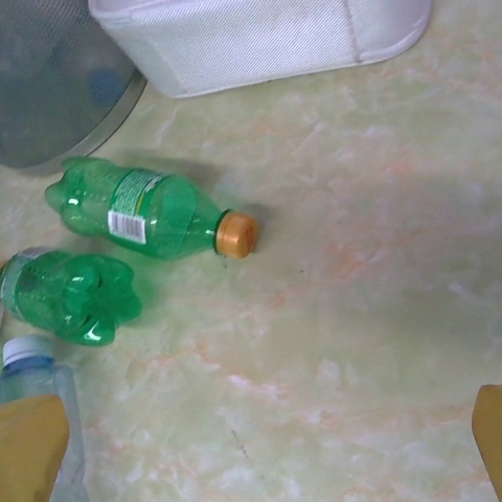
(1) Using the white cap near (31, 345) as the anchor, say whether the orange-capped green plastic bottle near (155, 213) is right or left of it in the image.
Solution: Right
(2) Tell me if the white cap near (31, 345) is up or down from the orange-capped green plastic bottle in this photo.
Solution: Down
